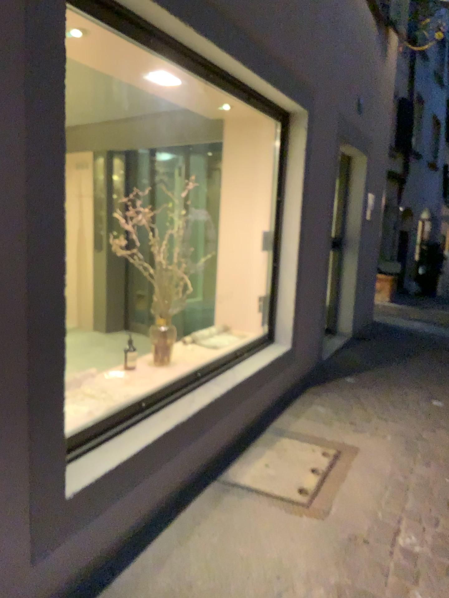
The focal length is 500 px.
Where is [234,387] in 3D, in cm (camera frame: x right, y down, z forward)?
(6, 56, 296)

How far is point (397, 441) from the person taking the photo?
3.07 m

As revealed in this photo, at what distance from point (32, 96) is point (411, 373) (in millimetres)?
4034

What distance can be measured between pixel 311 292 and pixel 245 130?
4.54 feet

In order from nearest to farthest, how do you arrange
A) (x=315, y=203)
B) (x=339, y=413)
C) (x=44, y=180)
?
1. (x=44, y=180)
2. (x=339, y=413)
3. (x=315, y=203)

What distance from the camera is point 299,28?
11.0 ft

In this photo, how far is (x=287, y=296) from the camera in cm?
373

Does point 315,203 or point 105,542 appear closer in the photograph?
point 105,542

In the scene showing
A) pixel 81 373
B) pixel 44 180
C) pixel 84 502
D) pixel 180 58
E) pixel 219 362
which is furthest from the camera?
pixel 219 362

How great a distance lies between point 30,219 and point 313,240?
292cm

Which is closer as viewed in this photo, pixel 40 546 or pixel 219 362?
pixel 40 546

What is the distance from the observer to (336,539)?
2.08 m

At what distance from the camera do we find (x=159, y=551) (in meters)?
1.94

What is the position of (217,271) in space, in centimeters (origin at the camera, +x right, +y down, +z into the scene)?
(-5, -17, 390)

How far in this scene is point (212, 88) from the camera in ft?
9.31

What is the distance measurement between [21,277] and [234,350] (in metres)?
2.01

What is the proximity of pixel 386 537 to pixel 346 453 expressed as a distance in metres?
0.75

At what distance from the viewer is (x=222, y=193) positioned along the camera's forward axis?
3.83 meters

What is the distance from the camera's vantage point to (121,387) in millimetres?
2457

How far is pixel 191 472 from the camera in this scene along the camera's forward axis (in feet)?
8.27

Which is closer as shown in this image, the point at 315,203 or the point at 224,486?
the point at 224,486

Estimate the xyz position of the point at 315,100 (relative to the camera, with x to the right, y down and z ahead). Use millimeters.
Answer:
(686, -1431, 3750)

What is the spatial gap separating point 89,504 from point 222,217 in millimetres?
2473
